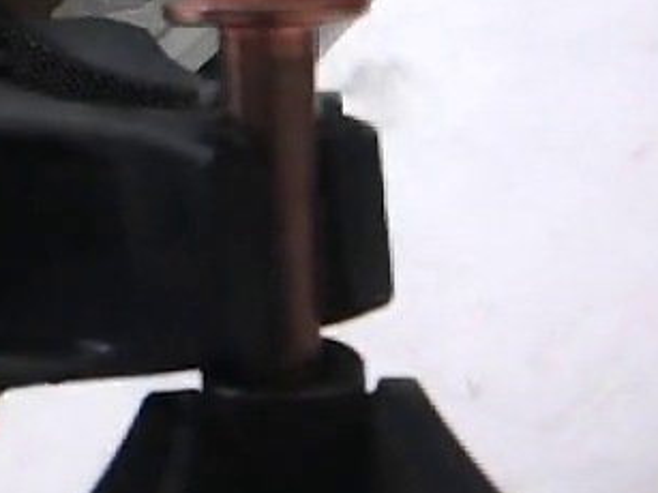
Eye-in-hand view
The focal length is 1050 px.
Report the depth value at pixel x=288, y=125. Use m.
~0.103 m
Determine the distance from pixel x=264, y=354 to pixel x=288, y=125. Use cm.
~2.4 cm
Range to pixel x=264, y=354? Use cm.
~10.8 cm
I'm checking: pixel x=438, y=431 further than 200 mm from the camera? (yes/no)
no
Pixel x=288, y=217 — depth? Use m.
~0.106 m
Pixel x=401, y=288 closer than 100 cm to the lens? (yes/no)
yes
